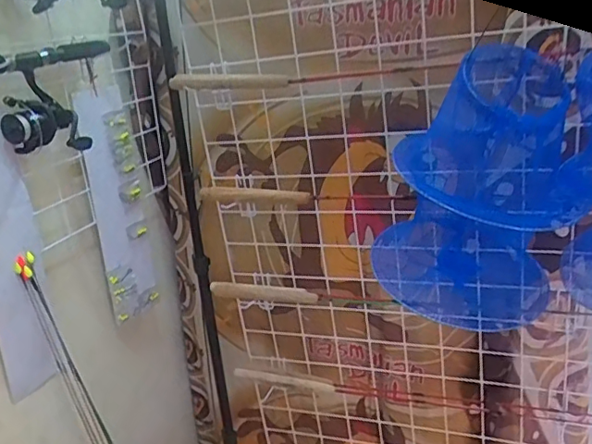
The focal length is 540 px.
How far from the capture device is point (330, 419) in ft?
3.280

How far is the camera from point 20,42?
0.762 meters

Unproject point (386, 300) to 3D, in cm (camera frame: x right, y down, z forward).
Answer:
(14.2, 12.3, 84.8)

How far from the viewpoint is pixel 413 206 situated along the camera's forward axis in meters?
0.747

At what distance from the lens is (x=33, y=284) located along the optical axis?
773 millimetres

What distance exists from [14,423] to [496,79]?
81.4cm

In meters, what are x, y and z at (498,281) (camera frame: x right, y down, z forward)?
(0.290, 0.086, 0.771)

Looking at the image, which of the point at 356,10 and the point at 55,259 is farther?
the point at 55,259

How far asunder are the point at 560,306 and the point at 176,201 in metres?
0.701

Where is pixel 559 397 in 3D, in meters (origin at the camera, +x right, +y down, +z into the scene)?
(0.420, 0.279, 0.857)

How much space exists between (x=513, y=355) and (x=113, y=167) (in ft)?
2.321

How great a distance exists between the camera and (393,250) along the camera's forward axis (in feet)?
2.649

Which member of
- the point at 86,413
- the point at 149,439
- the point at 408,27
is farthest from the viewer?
the point at 149,439

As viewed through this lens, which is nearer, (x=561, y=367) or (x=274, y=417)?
(x=561, y=367)

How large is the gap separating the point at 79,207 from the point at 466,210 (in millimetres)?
601

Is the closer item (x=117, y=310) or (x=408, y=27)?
(x=408, y=27)

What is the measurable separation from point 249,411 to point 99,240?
540 millimetres

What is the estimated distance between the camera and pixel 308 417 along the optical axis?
1.035m

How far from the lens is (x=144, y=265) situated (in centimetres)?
99.1

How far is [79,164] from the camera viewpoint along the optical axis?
33.67 inches

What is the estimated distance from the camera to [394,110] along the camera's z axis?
0.873m

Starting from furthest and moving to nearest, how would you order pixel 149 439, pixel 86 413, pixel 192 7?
pixel 149 439 → pixel 192 7 → pixel 86 413

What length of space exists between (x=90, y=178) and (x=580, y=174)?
71.6 cm
